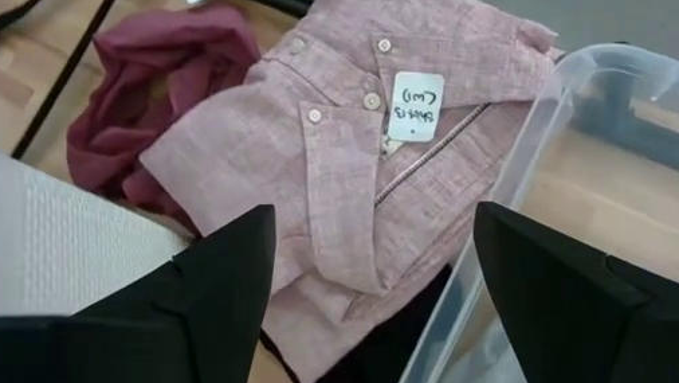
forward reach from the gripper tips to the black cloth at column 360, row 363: 0.145 meters
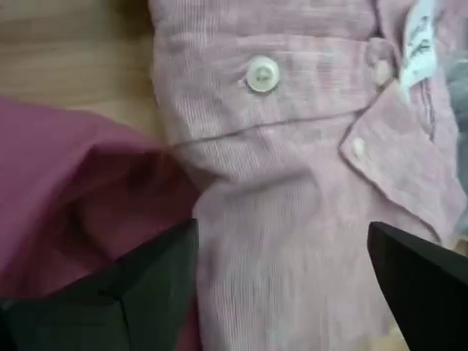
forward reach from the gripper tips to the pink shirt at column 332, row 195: 0.032 meters
